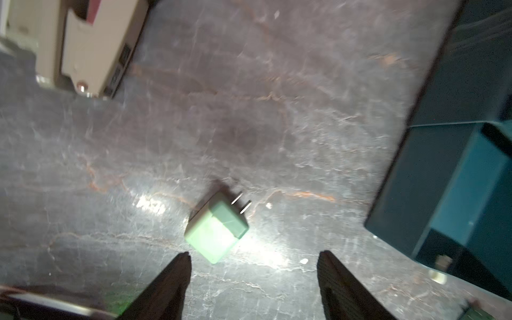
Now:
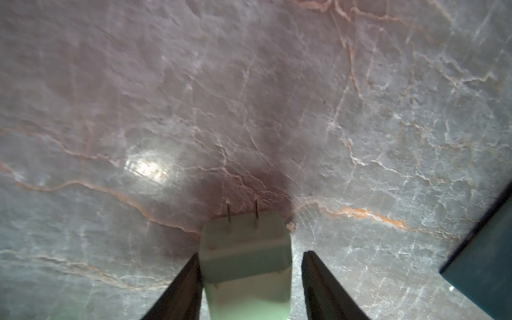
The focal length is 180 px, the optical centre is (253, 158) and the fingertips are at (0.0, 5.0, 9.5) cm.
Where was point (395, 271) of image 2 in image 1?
[335, 228]
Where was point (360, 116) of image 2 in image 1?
[295, 143]
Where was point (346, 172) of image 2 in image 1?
[293, 172]
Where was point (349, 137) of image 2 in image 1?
[291, 154]
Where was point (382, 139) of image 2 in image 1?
[309, 153]
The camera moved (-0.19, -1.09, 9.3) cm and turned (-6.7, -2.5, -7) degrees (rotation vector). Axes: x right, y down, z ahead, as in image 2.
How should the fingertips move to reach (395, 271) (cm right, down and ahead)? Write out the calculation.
In image 1: (335, 228)
Lens distortion: small
With the camera's turn undone = (335, 228) rotated by (6.7, 2.5, 7) degrees = (333, 215)
Shift in x = 333 - 395 = -62 px
Pixels from centre = 333 - 253 = 80 px
Depth = (focal length * move right - pixels from centre * move ahead) / shift = (180 * (-0.19) - 80 * 9.3) / (-62) = (-34.2 - 744) / (-62) = -778.2 / (-62) = 12.6 cm
Right of the camera ≈ 10.0 cm
Down from the camera ≈ 7.5 cm
Offset = (right, down, depth) - fingertips = (10.0, 7.5, 12.6) - (0.0, 5.0, 9.5) = (10.0, 2.5, 3.1) cm
Is that point where the fingertips would close? no
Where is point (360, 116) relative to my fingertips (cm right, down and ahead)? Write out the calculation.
In image 1: (295, 143)
Lens distortion: small
With the camera's turn undone = (295, 143) rotated by (6.7, 2.5, 7) degrees = (307, 127)
Shift in x = 307 - 360 = -53 px
Pixels from centre = 307 - 253 = 54 px
Depth = (focal length * move right - pixels from centre * move ahead) / shift = (180 * (-0.19) - 54 * 9.3) / (-53) = (-34.2 - 502.2) / (-53) = -536.4 / (-53) = 10.1 cm
Right of the camera ≈ 6.0 cm
Down from the camera ≈ -2.2 cm
Offset = (right, down, depth) - fingertips = (6.0, -2.2, 10.1) - (0.0, 5.0, 9.5) = (6.0, -7.2, 0.6) cm
Is that point where the fingertips would close? no
